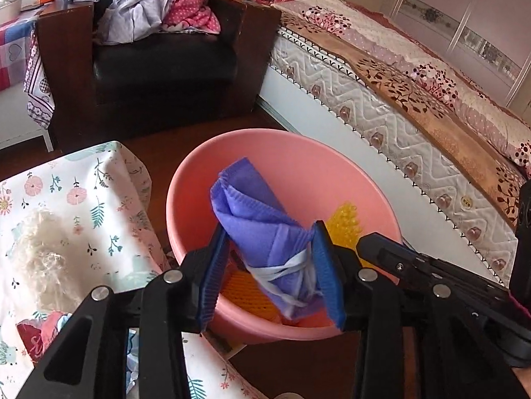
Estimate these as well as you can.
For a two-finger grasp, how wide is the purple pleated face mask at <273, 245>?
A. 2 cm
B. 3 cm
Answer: B. 3 cm
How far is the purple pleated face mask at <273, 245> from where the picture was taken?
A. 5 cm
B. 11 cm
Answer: B. 11 cm
